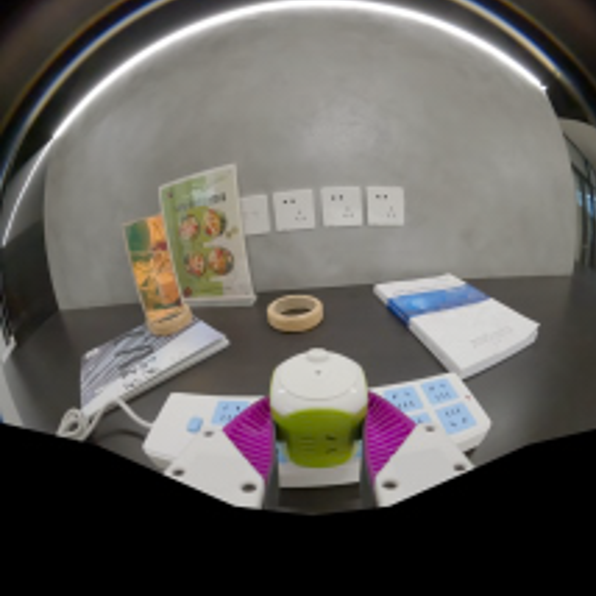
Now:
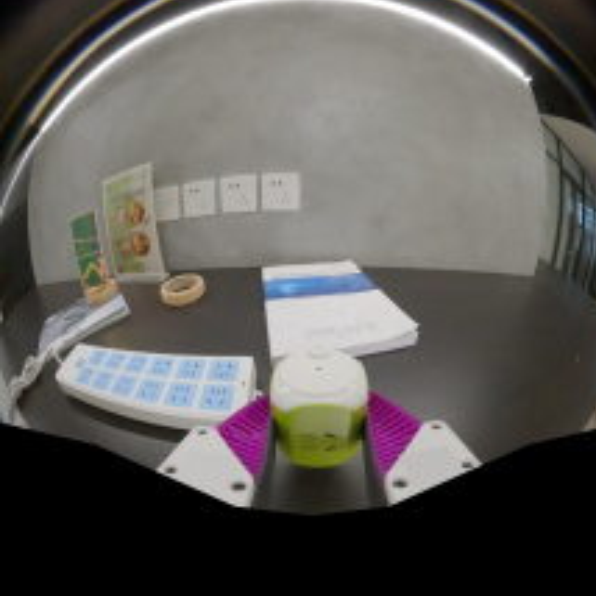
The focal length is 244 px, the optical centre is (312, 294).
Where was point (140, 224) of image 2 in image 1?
[220, 237]
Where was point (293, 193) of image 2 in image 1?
[399, 207]
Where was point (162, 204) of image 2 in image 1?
[247, 215]
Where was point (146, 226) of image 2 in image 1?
[228, 240]
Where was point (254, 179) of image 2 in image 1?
[358, 191]
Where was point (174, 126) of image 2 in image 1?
[254, 127]
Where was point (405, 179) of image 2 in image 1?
[485, 194]
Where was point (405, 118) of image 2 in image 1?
[478, 137]
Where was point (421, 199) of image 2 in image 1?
[498, 212]
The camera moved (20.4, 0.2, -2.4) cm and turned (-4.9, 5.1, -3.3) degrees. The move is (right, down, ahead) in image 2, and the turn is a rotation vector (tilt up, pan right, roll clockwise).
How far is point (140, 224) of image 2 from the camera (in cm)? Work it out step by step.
Match in image 1: (220, 237)
Lens distortion: too large to triangulate
Depth ≈ 47.9 cm
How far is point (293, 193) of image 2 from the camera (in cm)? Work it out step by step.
Match in image 1: (399, 207)
Lens distortion: too large to triangulate
Depth ≈ 52.7 cm
